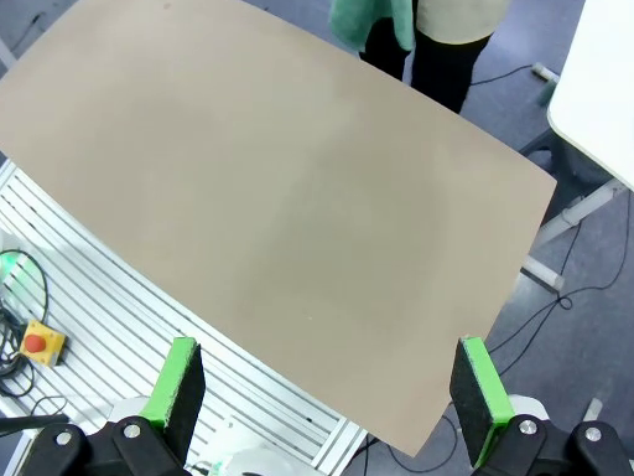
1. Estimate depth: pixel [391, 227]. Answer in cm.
77.8 cm.
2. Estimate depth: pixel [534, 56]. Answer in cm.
203.4 cm.
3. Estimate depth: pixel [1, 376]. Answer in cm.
77.3 cm.
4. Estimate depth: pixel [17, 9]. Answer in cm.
207.6 cm.
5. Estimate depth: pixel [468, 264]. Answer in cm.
76.3 cm.
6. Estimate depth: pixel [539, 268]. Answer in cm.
166.6 cm.
